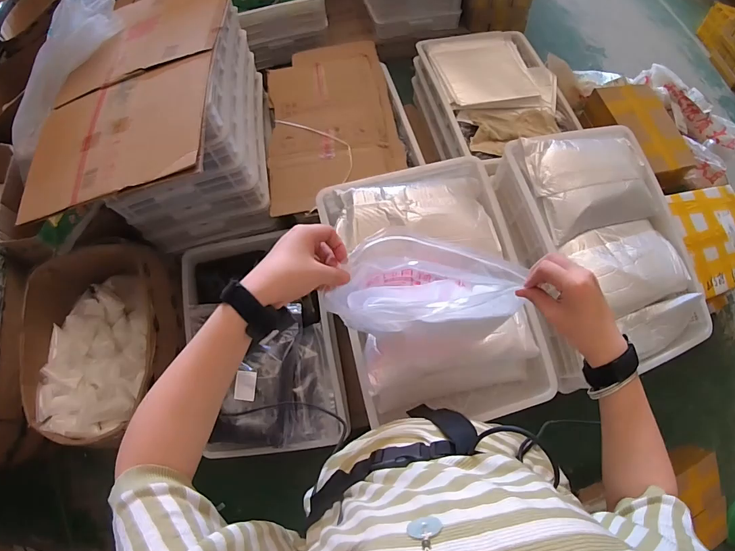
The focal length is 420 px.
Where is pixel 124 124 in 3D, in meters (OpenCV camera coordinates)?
(-0.505, -0.315, 0.714)

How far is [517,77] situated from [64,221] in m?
1.442

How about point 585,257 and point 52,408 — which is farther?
point 52,408

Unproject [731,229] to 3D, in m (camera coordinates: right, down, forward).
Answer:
(1.074, -0.142, 0.867)

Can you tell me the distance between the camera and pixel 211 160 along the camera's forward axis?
861mm

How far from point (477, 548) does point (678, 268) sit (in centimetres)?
90.2

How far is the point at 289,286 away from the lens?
38.5cm

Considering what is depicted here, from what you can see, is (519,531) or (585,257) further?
(585,257)

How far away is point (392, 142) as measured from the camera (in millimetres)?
1230

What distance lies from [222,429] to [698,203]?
1.415 metres

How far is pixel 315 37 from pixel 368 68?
41.7 centimetres

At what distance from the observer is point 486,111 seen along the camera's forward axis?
1.145 metres

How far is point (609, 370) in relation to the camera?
0.349 m

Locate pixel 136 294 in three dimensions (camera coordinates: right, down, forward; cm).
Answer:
(-75.2, 6.1, 120.2)

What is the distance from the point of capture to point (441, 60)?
1.238 metres

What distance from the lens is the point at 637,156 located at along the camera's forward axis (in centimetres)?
87.7

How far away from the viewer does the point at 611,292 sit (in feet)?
2.523

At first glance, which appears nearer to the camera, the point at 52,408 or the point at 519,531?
the point at 519,531

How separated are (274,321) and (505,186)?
0.783 meters

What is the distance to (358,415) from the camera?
1110 millimetres

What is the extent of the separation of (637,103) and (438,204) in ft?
2.753

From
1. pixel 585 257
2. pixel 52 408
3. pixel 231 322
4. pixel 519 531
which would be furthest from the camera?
pixel 52 408

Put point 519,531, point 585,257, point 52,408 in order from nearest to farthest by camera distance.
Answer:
1. point 519,531
2. point 585,257
3. point 52,408
